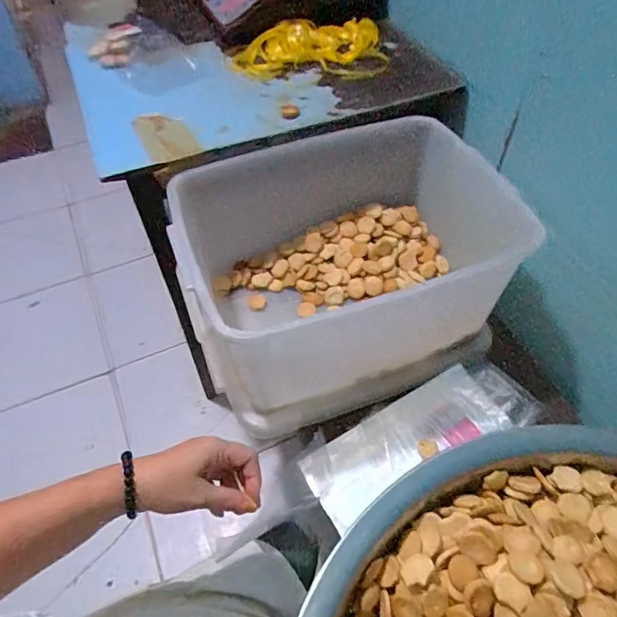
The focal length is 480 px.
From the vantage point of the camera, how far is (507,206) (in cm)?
86.2

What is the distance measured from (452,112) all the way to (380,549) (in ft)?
2.228

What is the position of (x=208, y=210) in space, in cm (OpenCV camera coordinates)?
(-16.5, -16.3, 79.9)

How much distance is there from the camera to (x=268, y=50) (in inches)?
34.79

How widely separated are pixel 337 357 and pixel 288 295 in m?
0.178

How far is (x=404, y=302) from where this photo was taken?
0.685 meters

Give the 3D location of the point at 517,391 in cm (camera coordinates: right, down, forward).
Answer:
(34.0, 13.6, 78.6)

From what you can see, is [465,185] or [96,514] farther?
[465,185]

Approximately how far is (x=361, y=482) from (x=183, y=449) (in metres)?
0.327

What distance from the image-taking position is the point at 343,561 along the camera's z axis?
1.524 feet

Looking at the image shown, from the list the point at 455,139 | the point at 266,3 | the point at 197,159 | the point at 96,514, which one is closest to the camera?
the point at 96,514

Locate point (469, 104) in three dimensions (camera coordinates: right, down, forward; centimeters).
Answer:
(26.9, -34.1, 80.4)

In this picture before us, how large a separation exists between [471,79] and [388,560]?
28.39 inches

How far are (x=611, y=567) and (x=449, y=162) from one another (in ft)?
2.079

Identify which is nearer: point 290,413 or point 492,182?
point 290,413

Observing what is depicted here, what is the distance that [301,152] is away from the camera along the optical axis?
0.782 metres

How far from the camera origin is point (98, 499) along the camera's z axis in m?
0.408

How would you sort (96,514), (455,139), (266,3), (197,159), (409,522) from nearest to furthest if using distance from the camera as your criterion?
(96,514) → (409,522) → (197,159) → (455,139) → (266,3)

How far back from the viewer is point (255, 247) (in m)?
0.893

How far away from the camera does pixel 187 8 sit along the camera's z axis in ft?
2.995

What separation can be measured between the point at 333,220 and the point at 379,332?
0.875ft

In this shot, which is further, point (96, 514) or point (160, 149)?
point (160, 149)

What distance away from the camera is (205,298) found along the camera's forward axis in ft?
2.168
